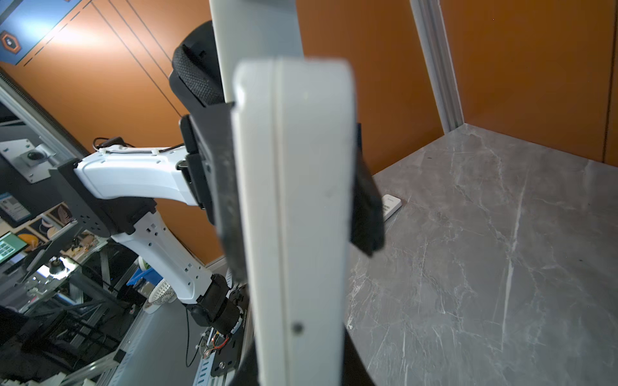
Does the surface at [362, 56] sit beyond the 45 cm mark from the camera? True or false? true
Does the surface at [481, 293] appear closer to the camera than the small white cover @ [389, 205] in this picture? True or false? true
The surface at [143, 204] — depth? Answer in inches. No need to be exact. about 15 in
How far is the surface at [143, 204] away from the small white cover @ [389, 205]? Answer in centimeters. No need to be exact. about 53 cm
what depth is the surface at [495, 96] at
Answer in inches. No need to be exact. about 20 in
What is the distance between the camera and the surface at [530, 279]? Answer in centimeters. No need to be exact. about 31 cm
